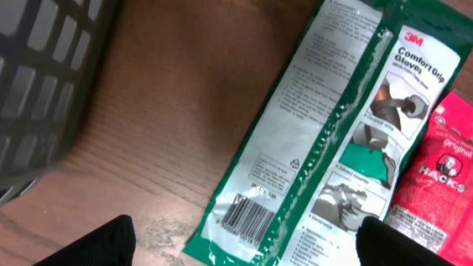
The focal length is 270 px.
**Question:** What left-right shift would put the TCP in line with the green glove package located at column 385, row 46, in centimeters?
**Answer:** 12.0 cm right

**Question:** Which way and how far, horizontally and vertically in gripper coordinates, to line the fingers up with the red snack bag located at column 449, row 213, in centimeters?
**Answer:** 16.4 cm right; 7.7 cm down

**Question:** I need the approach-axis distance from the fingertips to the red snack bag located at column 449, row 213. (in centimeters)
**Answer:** about 9.4 cm

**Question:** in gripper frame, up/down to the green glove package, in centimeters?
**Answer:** 3.9 cm up

